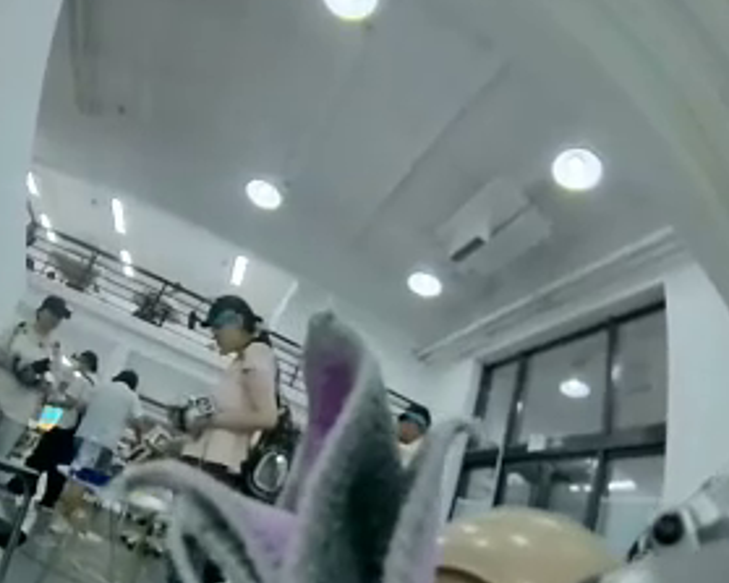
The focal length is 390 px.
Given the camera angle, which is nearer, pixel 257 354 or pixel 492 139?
pixel 257 354

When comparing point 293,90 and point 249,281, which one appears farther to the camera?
point 249,281

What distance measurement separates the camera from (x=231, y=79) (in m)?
5.385

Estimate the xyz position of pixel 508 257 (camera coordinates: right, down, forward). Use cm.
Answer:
(204.0, -54.6, 568.9)

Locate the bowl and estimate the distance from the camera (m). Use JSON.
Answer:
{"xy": [523, 563], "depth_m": 0.091}

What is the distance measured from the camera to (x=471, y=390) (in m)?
6.437

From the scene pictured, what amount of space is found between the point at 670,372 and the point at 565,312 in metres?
1.918

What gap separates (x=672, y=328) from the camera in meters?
3.694

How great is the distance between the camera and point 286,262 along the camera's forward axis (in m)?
7.074

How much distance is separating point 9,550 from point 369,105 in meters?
5.644

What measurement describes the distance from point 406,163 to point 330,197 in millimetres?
1361

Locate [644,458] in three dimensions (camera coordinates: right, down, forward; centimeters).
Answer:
(308.7, 160.8, 349.8)

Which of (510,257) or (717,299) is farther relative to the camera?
(510,257)

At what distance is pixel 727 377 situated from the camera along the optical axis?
286.2 centimetres

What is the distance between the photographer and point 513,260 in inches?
243.51

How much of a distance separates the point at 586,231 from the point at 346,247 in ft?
12.738

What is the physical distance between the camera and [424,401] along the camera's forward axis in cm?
711.9

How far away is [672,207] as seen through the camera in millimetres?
1554
